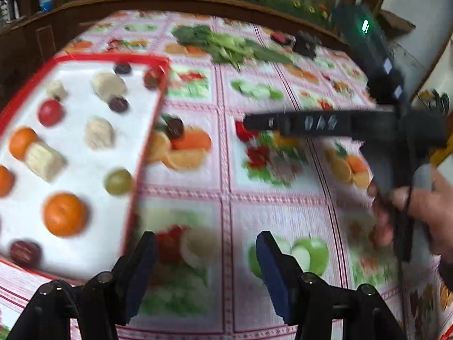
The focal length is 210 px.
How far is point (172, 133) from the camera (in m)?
0.21
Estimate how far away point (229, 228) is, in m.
0.18
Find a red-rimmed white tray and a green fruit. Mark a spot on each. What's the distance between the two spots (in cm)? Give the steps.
Red-rimmed white tray: at (105, 56), depth ≈ 25.7 cm
Green fruit: at (118, 181), depth ≈ 16.4 cm
Offset in the image plane ≈ 20.4 cm
Depth offset = 25.7 - 16.4 = 9.3 cm
Straight-line distance = √(offset in the image plane² + depth offset²) = √(20.4² + 9.3²) = 22.4 cm
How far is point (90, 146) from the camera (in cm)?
18.8
